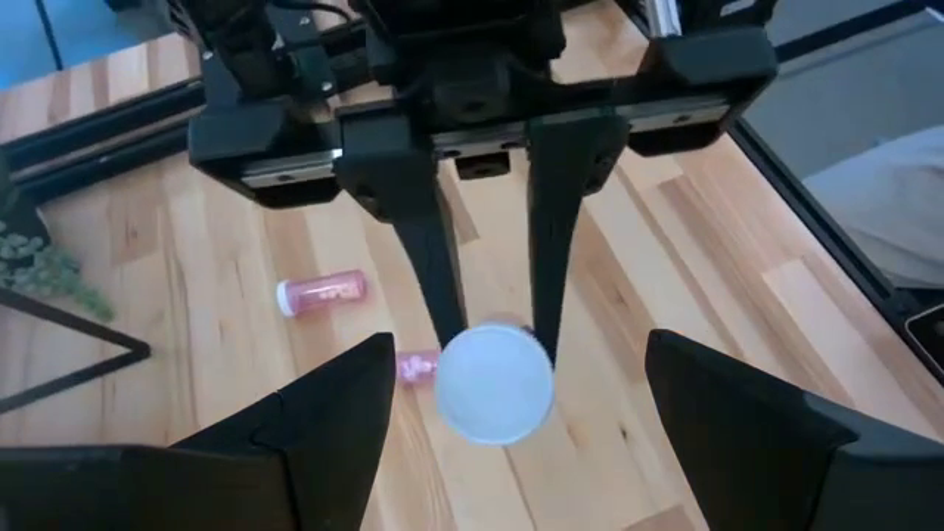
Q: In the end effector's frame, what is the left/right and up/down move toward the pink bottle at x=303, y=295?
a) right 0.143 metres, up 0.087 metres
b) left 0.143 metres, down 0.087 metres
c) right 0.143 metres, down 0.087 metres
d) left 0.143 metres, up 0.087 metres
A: b
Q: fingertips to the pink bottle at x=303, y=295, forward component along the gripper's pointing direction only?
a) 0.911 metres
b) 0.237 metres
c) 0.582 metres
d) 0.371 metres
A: b
